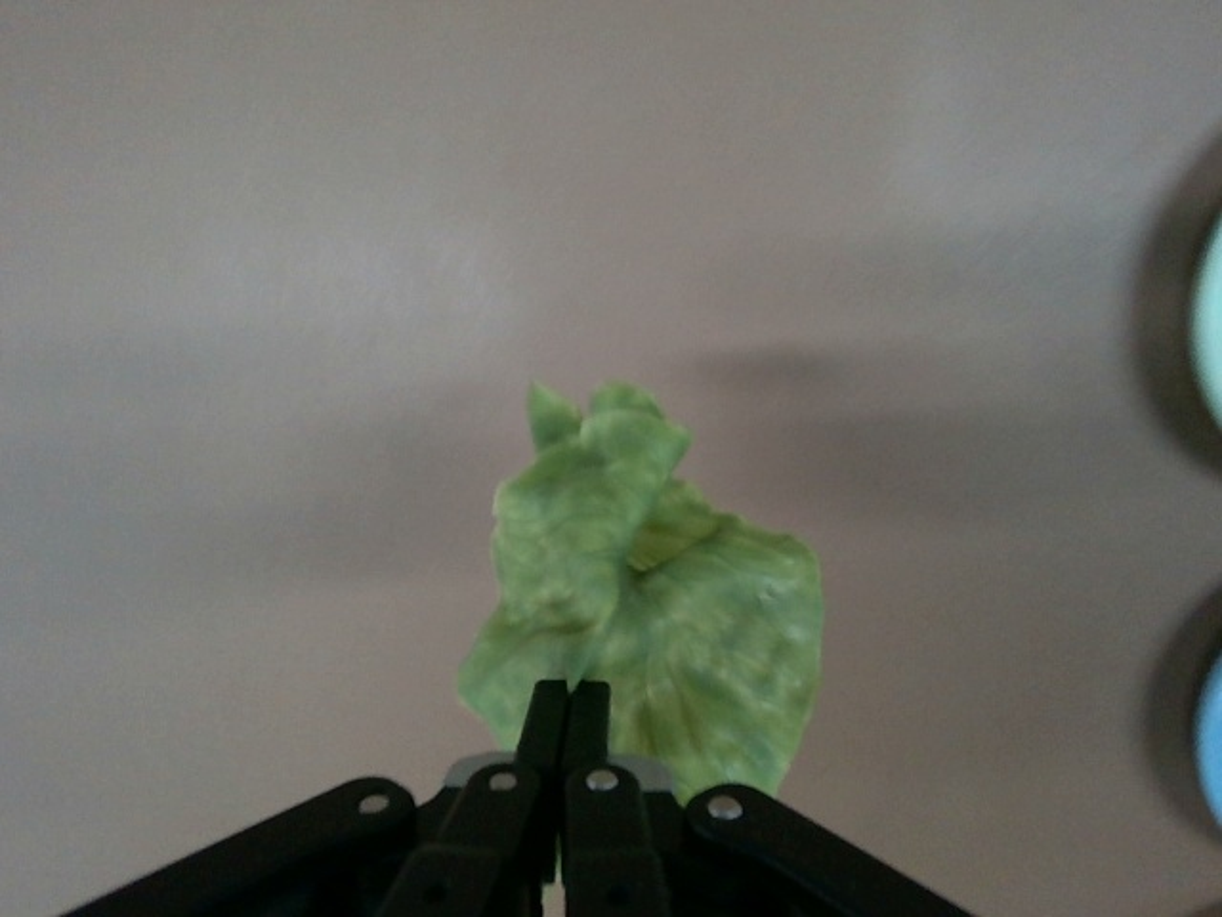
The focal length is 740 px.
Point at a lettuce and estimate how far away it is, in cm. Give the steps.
Location: (642, 591)
Endpoints: (493, 544), (817, 640)
Apparent size = sqrt((817 - 493)**2 + (640 - 544)**2) = 338 px
True size ~ 7.7 cm
Depth = focal length * true size / apparent size = 740 * 7.7 / 338 = 16.9 cm
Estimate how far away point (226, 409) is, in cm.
37.5
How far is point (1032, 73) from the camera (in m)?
0.320
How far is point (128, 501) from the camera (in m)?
0.390
